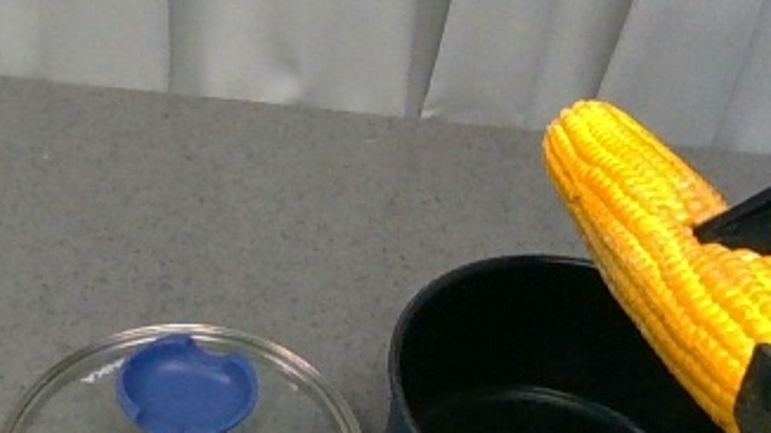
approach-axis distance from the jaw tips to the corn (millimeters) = 133
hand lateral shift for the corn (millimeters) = right 117
